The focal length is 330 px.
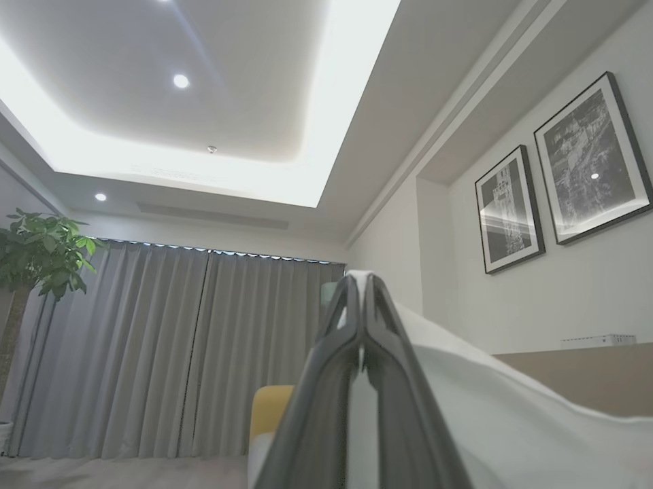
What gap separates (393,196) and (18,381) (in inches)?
142.92

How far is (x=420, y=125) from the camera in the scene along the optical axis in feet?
7.210

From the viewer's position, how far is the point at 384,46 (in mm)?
1715

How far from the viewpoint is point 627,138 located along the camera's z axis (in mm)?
1114

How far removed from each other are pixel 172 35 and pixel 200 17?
23.3 centimetres

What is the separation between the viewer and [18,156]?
2815 millimetres

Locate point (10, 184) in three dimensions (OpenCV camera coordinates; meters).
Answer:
(-2.544, -0.485, 2.823)

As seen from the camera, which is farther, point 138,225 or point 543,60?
point 138,225

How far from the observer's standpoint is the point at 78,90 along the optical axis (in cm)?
239.1

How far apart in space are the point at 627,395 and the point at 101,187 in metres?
4.003

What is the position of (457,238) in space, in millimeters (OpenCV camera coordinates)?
(894, -46, 2206)

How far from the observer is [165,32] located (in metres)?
1.965

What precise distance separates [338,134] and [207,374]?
8.664 feet

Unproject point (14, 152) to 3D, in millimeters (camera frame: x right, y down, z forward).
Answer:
(-2459, -728, 2768)

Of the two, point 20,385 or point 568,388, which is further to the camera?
point 20,385

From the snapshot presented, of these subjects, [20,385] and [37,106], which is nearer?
[37,106]

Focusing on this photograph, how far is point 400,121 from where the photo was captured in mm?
2185

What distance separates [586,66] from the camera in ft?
4.464

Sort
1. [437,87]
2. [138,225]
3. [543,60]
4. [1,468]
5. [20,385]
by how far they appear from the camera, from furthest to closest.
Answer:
[138,225]
[20,385]
[1,468]
[437,87]
[543,60]

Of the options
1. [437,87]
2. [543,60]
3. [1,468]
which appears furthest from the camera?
[1,468]

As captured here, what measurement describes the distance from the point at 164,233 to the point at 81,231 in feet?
2.595

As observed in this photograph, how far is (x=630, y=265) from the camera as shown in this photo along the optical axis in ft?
3.502

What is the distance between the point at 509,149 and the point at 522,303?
872mm
